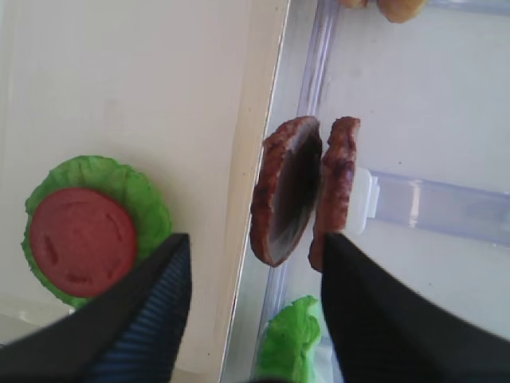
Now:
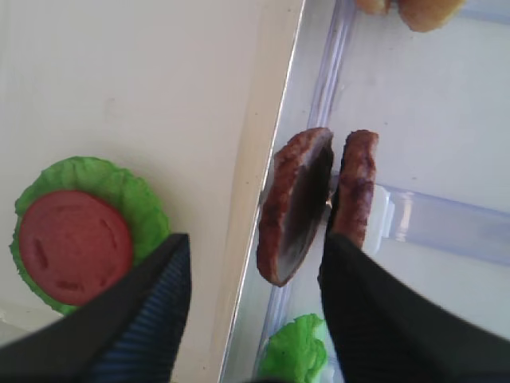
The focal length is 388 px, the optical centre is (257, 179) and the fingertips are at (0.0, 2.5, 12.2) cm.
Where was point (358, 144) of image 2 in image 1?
[340, 128]
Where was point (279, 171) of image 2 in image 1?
[267, 156]
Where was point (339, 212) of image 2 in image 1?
[324, 191]
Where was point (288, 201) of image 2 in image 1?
[276, 183]
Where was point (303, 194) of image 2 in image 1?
[291, 177]
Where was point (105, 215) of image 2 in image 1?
[110, 209]
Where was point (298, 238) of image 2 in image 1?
[291, 223]
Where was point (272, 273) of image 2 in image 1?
[265, 252]
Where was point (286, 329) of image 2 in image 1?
[285, 312]
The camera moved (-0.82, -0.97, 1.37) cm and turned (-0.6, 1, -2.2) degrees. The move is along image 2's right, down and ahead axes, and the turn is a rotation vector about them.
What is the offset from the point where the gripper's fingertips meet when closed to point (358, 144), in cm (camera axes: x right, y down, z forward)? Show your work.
Match in image 1: (340, 128)
Lens distortion: small
Without the rotation = (340, 128) rotated by (0.6, -1, 2.2) degrees = (335, 127)
Shift in x = 335 - 358 = -23 px
Pixels from centre = 335 - 257 = 78 px
Depth = (focal length * move right - pixels from centre * move ahead) / shift = (388 * (-0.82) - 78 * 1.37) / (-23) = (-318.16 - 106.86) / (-23) = -425.02 / (-23) = 18.5 cm
Right of the camera = (x - centre x) * depth / focal length = (358 - 257) * 18.5 / 388 = 4.8 cm
Down from the camera = (y - centre y) * depth / focal length = (144 - 179) * 18.5 / 388 = -1.7 cm
Offset = (right, down, depth) - fingertips = (4.8, -1.7, 18.5) - (0.0, 2.5, 12.2) = (4.8, -4.2, 6.3) cm
If I closed now, would that point be between the fingertips? no
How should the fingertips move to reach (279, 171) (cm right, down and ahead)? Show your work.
Match in image 1: (267, 156)
Lens distortion: small
Without the rotation = (267, 156) rotated by (0.6, -1, 2.2) degrees = (261, 152)
Shift in y = 152 - 171 = -19 px
Pixels from centre = 152 - 179 = -27 px
Depth = (focal length * move down - pixels from centre * move ahead) / shift = (388 * (-0.97) - (-27) * 1.37) / (-19) = (-376.36 - (-36.99)) / (-19) = -339.37 / (-19) = 17.9 cm
Right of the camera = (x - centre x) * depth / focal length = (279 - 257) * 17.9 / 388 = 1.0 cm
Down from the camera = (y - centre y) * depth / focal length = (171 - 179) * 17.9 / 388 = -0.4 cm
Offset = (right, down, depth) - fingertips = (1.0, -0.4, 17.9) - (0.0, 2.5, 12.2) = (1.0, -2.9, 5.7) cm
If I closed now, would that point be between the fingertips? no
